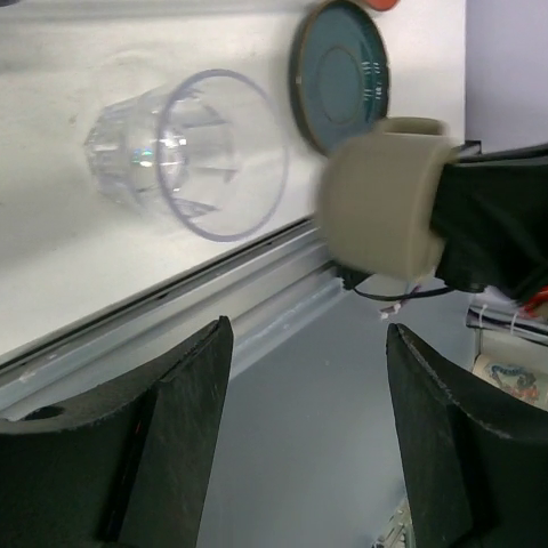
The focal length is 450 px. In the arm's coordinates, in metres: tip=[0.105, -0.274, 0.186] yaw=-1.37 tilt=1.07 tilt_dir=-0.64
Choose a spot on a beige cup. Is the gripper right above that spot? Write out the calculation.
Beige cup: pixel (379, 182)
Going straight down, the gripper lands at: (62, 258)
Offset right in the picture ≈ 0.054 m
Offset up in the picture ≈ 0.047 m
Picture right, in the arm's axes = (cos(yaw), sin(yaw)) = (cos(-1.37), sin(-1.37)) = (0.199, -0.980)
Picture up, in the arm's axes = (-sin(yaw), cos(yaw)) = (0.980, 0.199)
Move = offset right · picture right + offset up · picture up = 0.054 · (0.199, -0.980) + 0.047 · (0.980, 0.199) = (0.057, -0.044) m
Goal = tip + move = (0.105, -0.274) + (0.057, -0.044) = (0.162, -0.318) m
Distance to move = √(0.057² + (-0.044)²) = 0.072 m
Lined up (within 0.02 m)? 0.072 ≥ 0.02, so no
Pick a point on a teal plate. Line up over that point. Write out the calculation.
Teal plate: pixel (339, 62)
Going straight down, the gripper lands at: (62, 258)
Offset right in the picture ≈ 0.250 m
Offset up in the picture ≈ 0.143 m
Picture right, in the arm's axes = (cos(yaw), sin(yaw)) = (cos(-1.37), sin(-1.37)) = (0.199, -0.980)
Picture up, in the arm's axes = (-sin(yaw), cos(yaw)) = (0.980, 0.199)
Move = offset right · picture right + offset up · picture up = 0.250 · (0.199, -0.980) + 0.143 · (0.980, 0.199) = (0.190, -0.217) m
Goal = tip + move = (0.105, -0.274) + (0.190, -0.217) = (0.295, -0.491) m
Distance to move = √(0.190² + (-0.217)²) = 0.288 m
Lined up to begin with (within 0.02 m)? 0.288 ≥ 0.02, so no
